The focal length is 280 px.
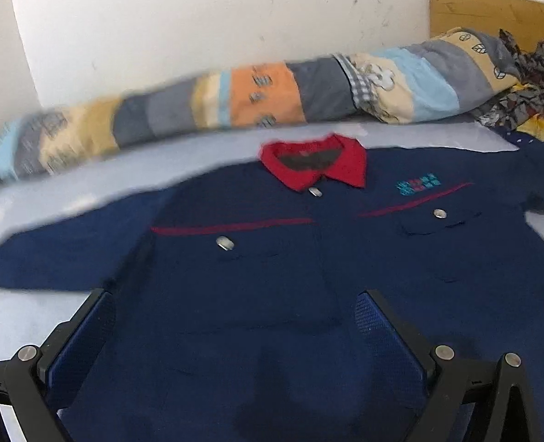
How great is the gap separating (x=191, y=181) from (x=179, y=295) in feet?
0.76

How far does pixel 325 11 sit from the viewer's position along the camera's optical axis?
94.6 centimetres

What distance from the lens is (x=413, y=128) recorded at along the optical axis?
0.59m

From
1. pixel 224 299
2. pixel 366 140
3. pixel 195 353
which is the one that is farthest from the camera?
pixel 366 140

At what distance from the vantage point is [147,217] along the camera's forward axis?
14.78 inches

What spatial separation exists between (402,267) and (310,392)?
0.532ft

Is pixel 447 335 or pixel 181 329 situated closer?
pixel 447 335

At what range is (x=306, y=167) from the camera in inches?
17.83

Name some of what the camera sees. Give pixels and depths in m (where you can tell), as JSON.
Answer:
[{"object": "pale blue sheet", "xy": [9, 306], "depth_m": 0.263}, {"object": "wooden headboard", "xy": [515, 20]}, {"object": "large navy-blue work jacket", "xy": [313, 315], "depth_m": 0.246}, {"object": "long patchwork bolster", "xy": [239, 108], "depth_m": 0.628}, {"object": "red collar", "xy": [315, 166], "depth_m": 0.450}]

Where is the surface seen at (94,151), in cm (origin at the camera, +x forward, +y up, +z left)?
(65.5, 19.1, 48.9)

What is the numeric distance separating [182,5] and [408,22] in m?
1.02

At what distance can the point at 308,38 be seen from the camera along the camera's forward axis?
101.6cm

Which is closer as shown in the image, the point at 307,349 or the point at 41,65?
the point at 307,349

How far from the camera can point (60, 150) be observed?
62.7cm

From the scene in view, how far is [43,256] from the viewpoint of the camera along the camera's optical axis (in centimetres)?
34.3

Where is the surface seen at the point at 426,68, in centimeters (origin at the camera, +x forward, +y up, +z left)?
(60.1, 39.7, -43.3)

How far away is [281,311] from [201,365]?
3.46 inches

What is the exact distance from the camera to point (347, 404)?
0.17 metres
